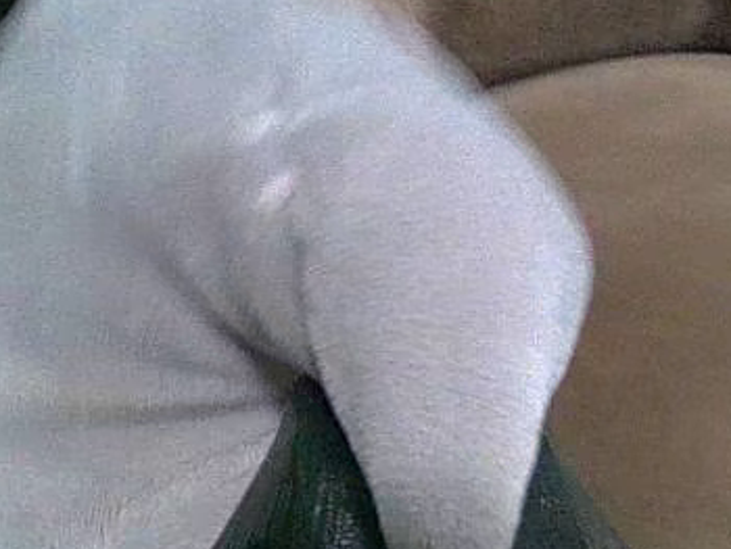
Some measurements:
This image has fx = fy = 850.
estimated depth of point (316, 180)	9.2 centimeters
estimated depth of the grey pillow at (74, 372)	11.9 centimeters
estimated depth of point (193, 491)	9.9 centimeters
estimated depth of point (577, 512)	6.4 centimeters
